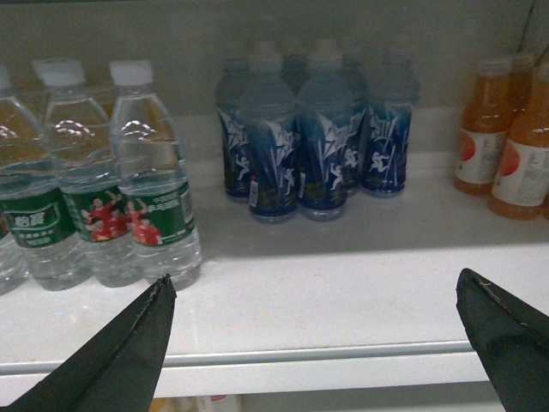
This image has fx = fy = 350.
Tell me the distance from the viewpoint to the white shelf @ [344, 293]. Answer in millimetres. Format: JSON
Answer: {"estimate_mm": 354}
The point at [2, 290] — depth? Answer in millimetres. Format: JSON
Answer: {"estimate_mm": 363}
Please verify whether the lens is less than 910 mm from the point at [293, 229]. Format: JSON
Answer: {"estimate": true}
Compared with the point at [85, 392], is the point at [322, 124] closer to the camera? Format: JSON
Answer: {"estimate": false}
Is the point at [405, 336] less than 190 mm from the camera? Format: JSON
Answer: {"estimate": false}
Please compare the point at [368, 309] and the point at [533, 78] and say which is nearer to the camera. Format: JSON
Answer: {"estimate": "point at [368, 309]"}
